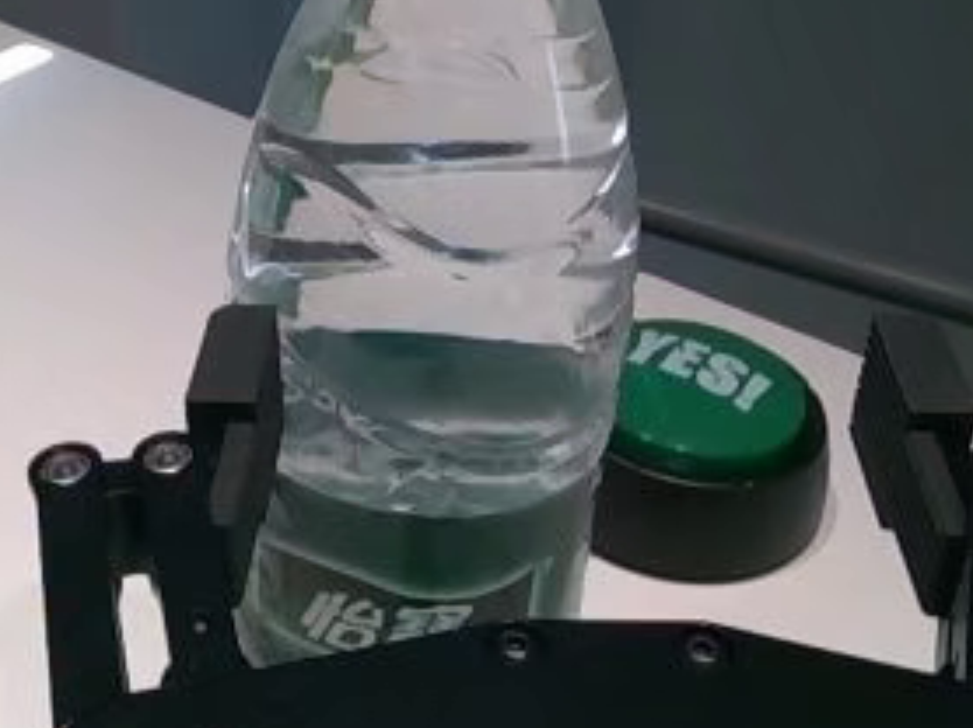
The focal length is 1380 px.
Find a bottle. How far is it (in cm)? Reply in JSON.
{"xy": [439, 190], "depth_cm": 17.5}
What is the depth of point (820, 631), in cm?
35.1
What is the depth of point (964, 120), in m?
0.920
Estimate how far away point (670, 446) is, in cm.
35.6
